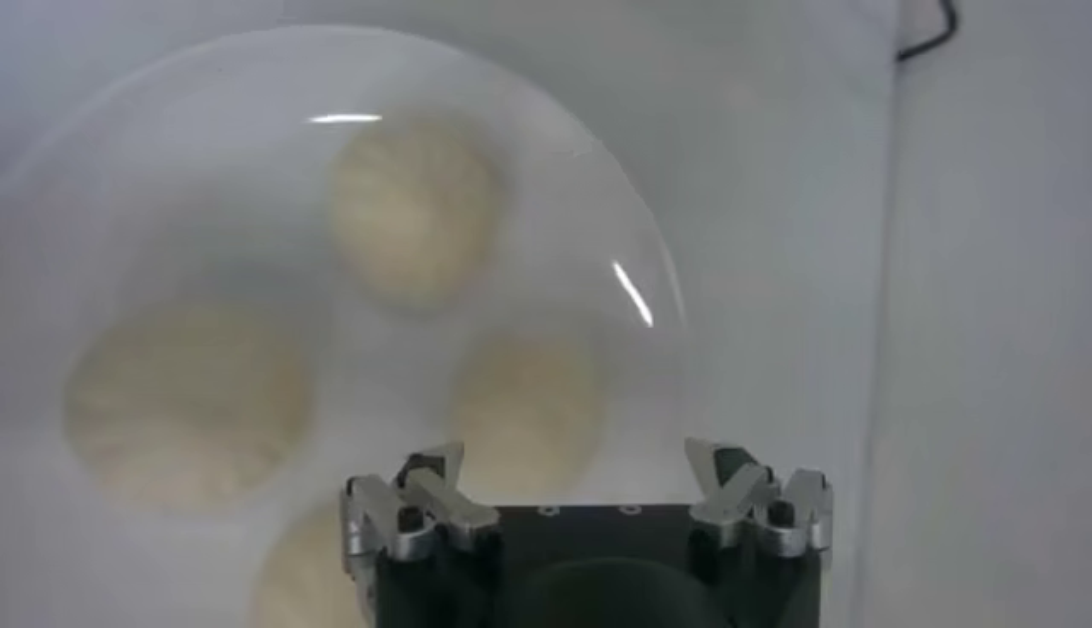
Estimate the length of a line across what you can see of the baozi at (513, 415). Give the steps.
True size ≈ 8.2 cm
Opposite edges: (451, 415), (604, 415)
Apparent size = 604 - 451 = 153 px
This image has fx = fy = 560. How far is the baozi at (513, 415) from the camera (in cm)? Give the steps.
Distance from the camera = focal length * true size / apparent size = 560 * 8.2 / 153 = 30.0 cm
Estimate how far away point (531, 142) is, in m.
0.279
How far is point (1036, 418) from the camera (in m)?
0.318
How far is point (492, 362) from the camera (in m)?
0.282
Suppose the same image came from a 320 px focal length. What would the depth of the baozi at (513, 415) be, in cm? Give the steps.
Distance from the camera = focal length * true size / apparent size = 320 * 8.2 / 153 = 17.2 cm
